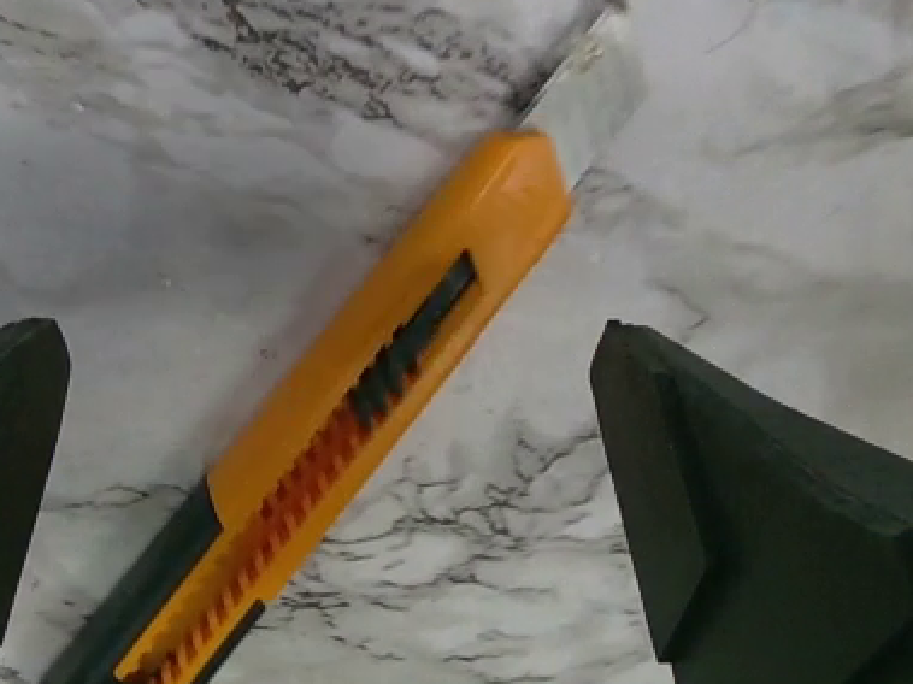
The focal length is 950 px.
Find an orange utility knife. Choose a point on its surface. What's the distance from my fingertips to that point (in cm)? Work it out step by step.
Where the fingertips would meet: at (329, 345), depth ≈ 14.9 cm
Orange utility knife: at (263, 504), depth ≈ 18.0 cm
Forward = object depth − fingertip depth = 18.0 − 14.9 = 3.1 cm
Right of the fingertips ≈ -1.4 cm
Down from the fingertips ≈ 3.4 cm
Distance = √(forward² + right² + down²) = √(3.1² + (-1.4)² + 3.4²) = 4.8 cm
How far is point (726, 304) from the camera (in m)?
0.203
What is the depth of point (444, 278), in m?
0.176
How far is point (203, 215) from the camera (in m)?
0.172
